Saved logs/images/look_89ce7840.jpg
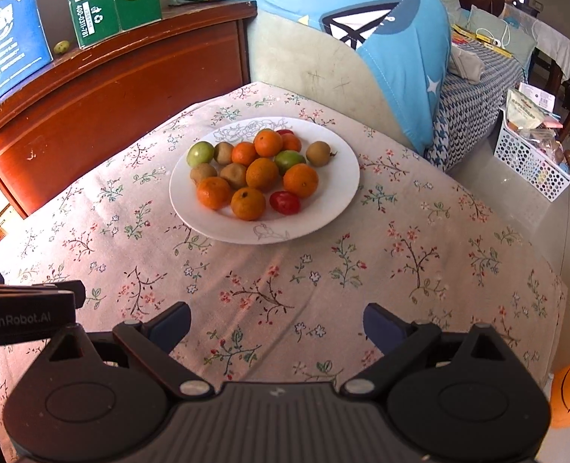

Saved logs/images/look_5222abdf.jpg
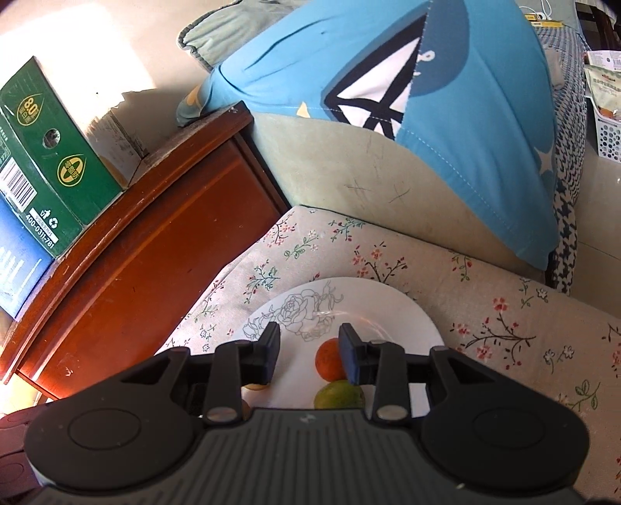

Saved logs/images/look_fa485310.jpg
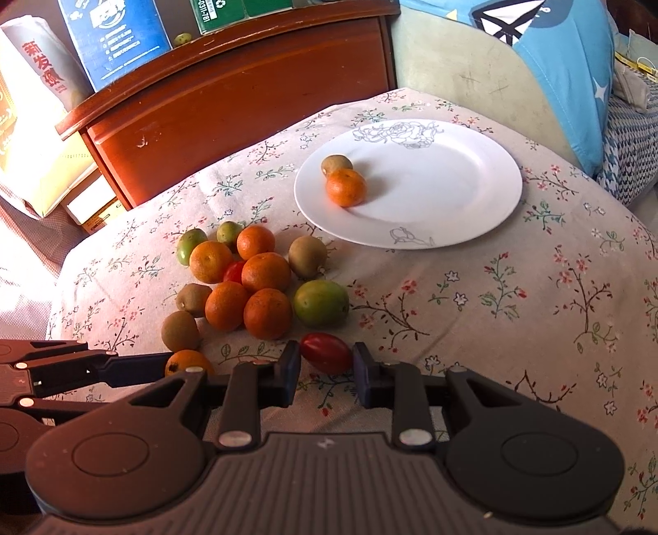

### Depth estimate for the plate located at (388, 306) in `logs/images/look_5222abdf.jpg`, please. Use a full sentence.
Looking through the camera, the plate located at (388, 306) in `logs/images/look_5222abdf.jpg` is about 0.209 m away.

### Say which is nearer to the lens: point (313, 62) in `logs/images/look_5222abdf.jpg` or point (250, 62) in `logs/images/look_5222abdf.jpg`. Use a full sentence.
Comparing point (313, 62) in `logs/images/look_5222abdf.jpg` with point (250, 62) in `logs/images/look_5222abdf.jpg`, the nearer to the camera is point (313, 62) in `logs/images/look_5222abdf.jpg`.

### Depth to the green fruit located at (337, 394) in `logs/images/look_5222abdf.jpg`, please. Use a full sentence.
The green fruit located at (337, 394) in `logs/images/look_5222abdf.jpg` lies at roughly 0.163 m from the camera.

